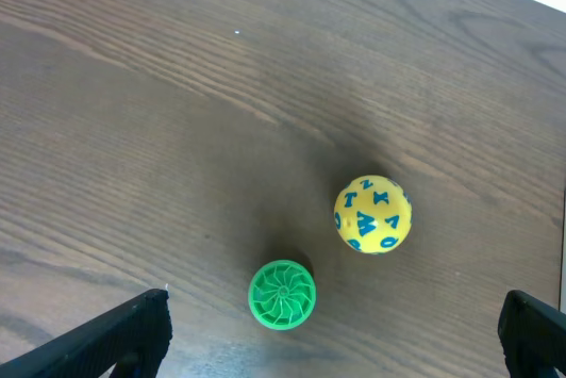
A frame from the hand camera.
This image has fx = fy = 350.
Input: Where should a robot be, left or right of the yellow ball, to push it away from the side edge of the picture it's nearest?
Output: right
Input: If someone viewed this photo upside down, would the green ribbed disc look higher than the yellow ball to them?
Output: yes
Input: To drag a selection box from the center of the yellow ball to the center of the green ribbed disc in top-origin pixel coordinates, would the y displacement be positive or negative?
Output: positive
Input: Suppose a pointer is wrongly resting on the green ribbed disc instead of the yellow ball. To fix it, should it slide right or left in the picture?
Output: right
